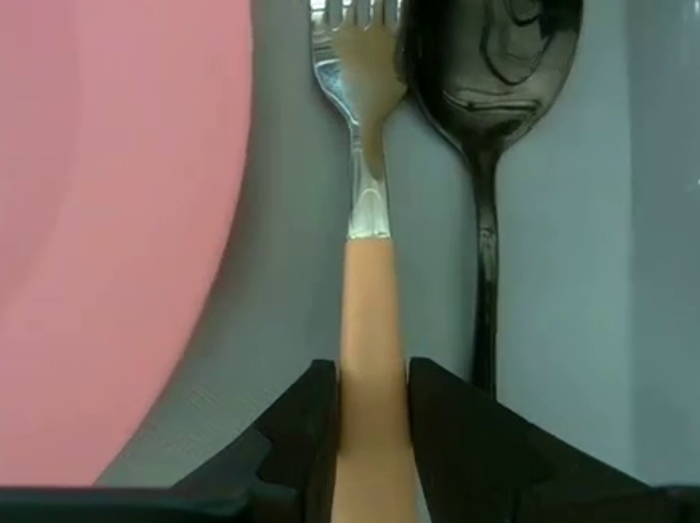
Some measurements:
Operator: If the robot kept only the right half of the image, would the part of the plate at (26, 127) still be visible?
Robot: no
Operator: If only the right half of the picture were blacked out, would the plate at (26, 127) be mostly blacked out too?
Robot: no
